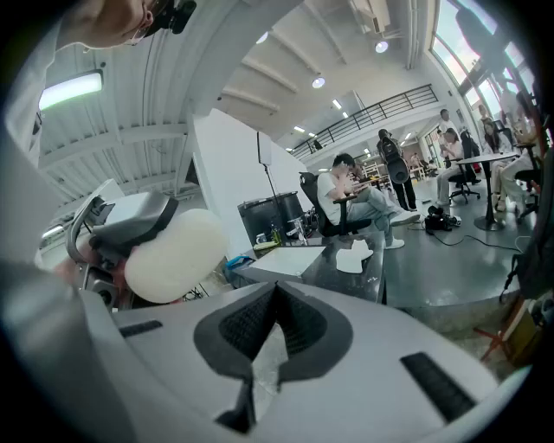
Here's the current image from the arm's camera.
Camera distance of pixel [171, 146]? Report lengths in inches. 73.8 inches
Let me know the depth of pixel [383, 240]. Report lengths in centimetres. 49.2 centimetres
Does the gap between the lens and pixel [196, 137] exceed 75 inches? no
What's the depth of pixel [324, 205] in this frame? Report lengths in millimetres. 1368 millimetres
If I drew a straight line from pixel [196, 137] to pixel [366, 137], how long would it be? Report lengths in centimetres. 590.4 centimetres
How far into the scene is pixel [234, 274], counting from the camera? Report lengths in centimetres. 76.0 centimetres
